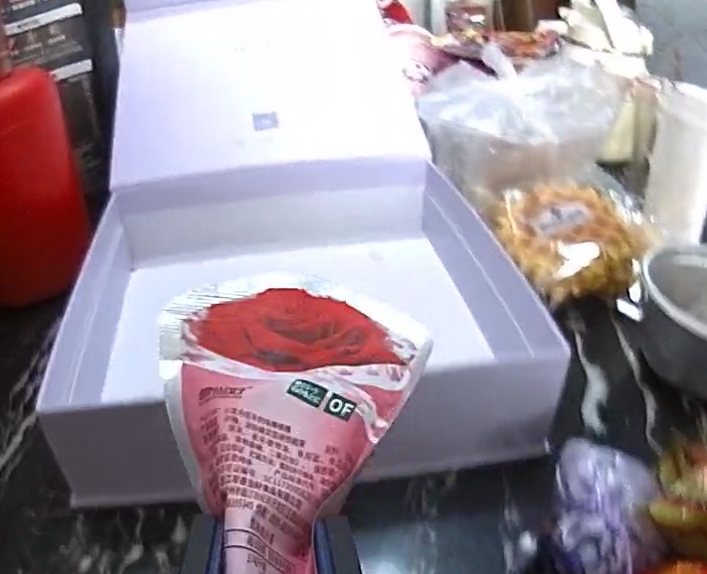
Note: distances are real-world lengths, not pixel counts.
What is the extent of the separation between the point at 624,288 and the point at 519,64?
211 millimetres

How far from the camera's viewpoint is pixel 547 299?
0.353 metres

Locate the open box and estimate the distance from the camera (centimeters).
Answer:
(502,339), 31.6 centimeters

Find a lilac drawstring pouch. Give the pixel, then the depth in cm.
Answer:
[597, 497], 20.2 cm

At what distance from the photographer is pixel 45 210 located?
14.18 inches

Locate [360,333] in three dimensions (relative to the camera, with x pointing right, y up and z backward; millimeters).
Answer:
(2, -12, -161)

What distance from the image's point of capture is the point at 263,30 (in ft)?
1.587

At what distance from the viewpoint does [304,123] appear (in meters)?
0.428

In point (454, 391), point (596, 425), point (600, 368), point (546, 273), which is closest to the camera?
point (454, 391)

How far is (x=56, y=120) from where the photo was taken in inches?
13.94

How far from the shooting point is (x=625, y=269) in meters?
0.355

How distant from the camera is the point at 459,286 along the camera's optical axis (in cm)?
37.8

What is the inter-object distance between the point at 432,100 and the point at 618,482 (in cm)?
31.6

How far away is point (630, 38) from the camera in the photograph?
51.8 centimetres

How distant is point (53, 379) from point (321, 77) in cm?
31.4

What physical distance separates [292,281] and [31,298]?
0.286m

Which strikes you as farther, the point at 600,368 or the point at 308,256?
the point at 308,256

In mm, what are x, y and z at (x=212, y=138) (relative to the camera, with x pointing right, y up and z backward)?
(-97, 107, -417)

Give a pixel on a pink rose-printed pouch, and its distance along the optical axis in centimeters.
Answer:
(282,408), 13.4 centimeters

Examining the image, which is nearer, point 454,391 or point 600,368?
point 454,391
